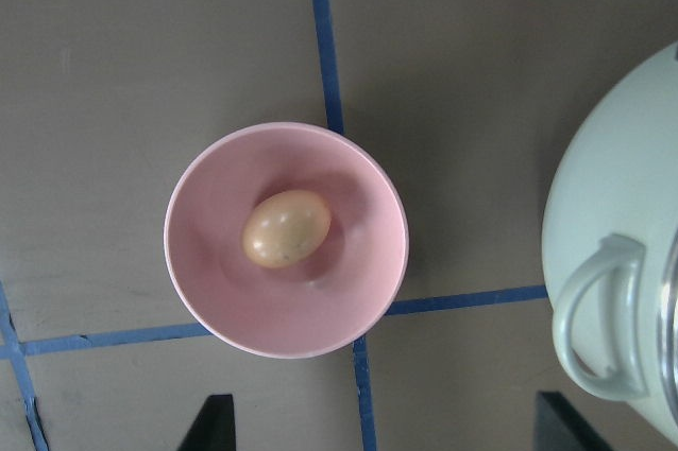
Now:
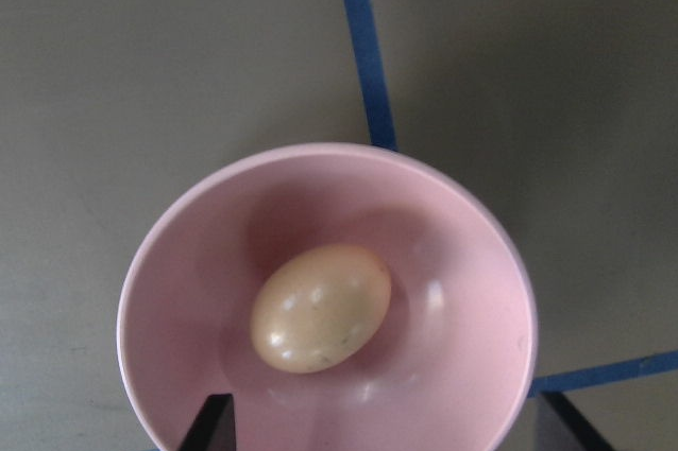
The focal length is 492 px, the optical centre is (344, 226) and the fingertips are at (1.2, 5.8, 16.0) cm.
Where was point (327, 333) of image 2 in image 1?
[288, 242]
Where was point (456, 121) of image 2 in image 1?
[381, 123]
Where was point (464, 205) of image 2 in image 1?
[378, 175]
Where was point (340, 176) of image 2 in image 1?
[309, 146]
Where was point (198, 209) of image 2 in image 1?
[219, 154]
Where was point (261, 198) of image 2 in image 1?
[258, 154]
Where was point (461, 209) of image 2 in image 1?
[376, 178]
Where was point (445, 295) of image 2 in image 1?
[365, 232]
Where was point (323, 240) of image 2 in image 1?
[293, 190]
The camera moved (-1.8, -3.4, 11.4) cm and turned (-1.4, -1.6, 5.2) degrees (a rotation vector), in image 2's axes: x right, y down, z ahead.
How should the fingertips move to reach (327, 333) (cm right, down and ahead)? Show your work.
In image 1: (288, 242)
Lens distortion: small
Without the rotation = (288, 242) rotated by (1.4, 1.6, -5.2) degrees = (303, 234)
Parallax in y = 234 - 333 = -99 px
Pixels from centre = 234 - 226 = 8 px
Depth = (focal length * move down - pixels from centre * move ahead) / parallax = (492 * (-3.4) - 8 * 11.4) / (-99) = (-1672.8 - 91.2) / (-99) = -1764 / (-99) = 17.8 cm
Right of the camera = (x - centre x) * depth / focal length = (327 - 344) * 17.8 / 492 = -0.6 cm
Down from the camera = (y - centre y) * depth / focal length = (333 - 226) * 17.8 / 492 = 3.9 cm
From the fingertips = (right, down, depth) - fingertips = (-0.6, 3.9, 17.8) - (1.2, 5.8, 16.0) = (-1.8, -1.9, 1.8) cm
Between the fingers? no
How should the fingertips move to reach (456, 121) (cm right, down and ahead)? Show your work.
In image 1: (381, 123)
Lens distortion: small
Without the rotation = (381, 123) rotated by (1.4, 1.6, -5.2) degrees = (385, 107)
Parallax in x = 385 - 456 = -71 px
Pixels from centre = 385 - 344 = 41 px
Depth = (focal length * move right - pixels from centre * move ahead) / parallax = (492 * (-1.8) - 41 * 11.4) / (-71) = (-885.6 - 467.4) / (-71) = -1353 / (-71) = 19.1 cm
Right of the camera = (x - centre x) * depth / focal length = (456 - 344) * 19.1 / 492 = 4.3 cm
Down from the camera = (y - centre y) * depth / focal length = (121 - 226) * 19.1 / 492 = -4.1 cm
From the fingertips = (right, down, depth) - fingertips = (4.3, -4.1, 19.1) - (1.2, 5.8, 16.0) = (3.1, -9.9, 3.1) cm
Between the fingers? no
